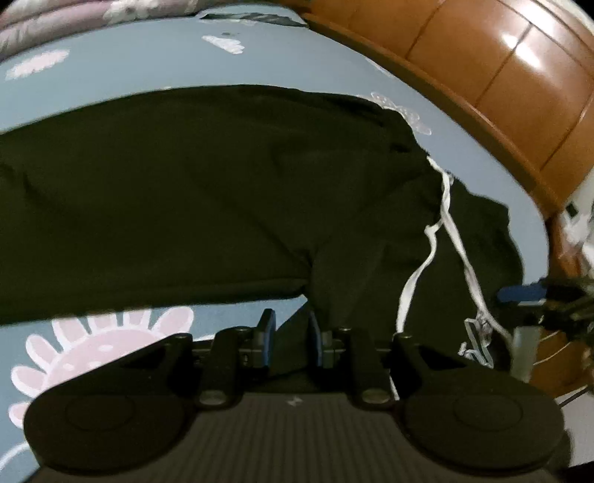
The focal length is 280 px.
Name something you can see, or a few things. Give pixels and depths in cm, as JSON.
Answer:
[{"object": "drawstring", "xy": [456, 239], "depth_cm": 24.3}, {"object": "black trousers", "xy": [208, 193], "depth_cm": 19.3}, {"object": "wooden headboard", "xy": [483, 74], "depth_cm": 50.9}]

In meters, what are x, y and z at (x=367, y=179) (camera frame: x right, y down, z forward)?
(0.066, -0.067, 0.244)

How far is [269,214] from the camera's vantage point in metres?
0.20

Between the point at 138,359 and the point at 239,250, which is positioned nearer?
the point at 138,359

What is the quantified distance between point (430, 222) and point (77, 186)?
31.3 centimetres

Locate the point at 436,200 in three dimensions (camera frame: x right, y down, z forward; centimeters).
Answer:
(14.9, -5.5, 26.5)

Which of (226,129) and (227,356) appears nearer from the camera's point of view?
(227,356)

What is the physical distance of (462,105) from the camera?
23.23 inches

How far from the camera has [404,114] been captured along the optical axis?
1.561ft

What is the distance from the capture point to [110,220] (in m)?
0.15

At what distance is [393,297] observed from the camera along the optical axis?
7.71 inches

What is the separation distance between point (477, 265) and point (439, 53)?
69.5 cm

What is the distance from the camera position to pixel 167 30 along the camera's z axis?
42.8 cm

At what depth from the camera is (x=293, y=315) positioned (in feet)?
0.54

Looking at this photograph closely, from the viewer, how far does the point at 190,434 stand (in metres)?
0.05

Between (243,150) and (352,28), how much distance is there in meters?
0.85

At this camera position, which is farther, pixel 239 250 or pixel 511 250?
pixel 511 250

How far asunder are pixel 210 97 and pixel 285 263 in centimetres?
21.9
